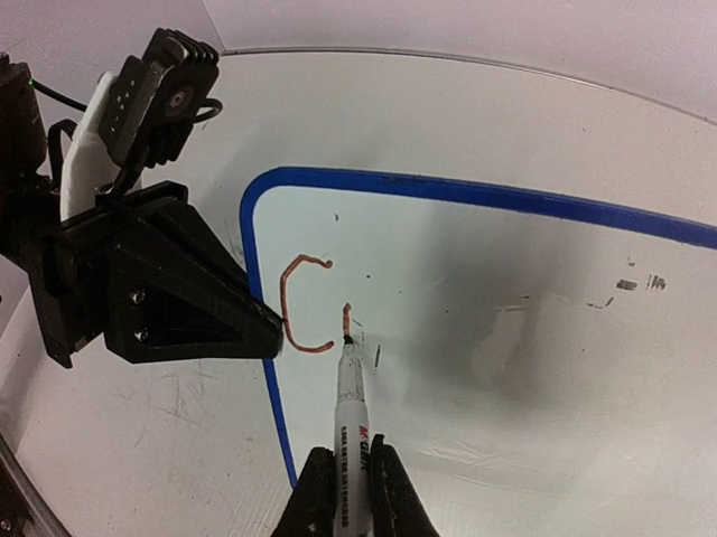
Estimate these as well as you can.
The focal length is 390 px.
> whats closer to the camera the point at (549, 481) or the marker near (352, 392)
Looks like the marker near (352, 392).
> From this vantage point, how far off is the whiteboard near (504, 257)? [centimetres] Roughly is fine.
10 centimetres, roughly.
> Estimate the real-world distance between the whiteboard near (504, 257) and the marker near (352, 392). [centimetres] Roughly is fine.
Somewhere around 6 centimetres.
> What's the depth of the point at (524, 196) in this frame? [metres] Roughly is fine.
That's 0.09 metres.
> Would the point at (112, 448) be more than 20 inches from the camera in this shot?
no
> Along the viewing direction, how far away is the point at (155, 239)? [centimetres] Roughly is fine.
Somewhere near 15 centimetres.
